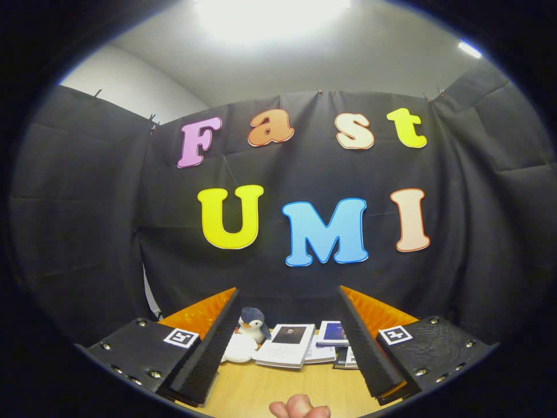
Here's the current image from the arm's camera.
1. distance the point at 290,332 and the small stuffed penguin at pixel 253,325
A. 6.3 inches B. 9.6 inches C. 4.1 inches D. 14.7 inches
A. 6.3 inches
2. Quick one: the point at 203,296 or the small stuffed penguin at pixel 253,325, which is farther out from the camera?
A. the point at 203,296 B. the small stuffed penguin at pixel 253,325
A. the point at 203,296
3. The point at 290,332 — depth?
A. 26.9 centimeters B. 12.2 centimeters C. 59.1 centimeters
C. 59.1 centimeters
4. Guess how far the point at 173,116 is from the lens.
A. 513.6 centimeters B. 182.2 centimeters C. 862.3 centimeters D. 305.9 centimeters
B. 182.2 centimeters
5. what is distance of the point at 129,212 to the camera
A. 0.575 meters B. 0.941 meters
B. 0.941 meters
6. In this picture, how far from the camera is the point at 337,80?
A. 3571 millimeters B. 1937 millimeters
B. 1937 millimeters
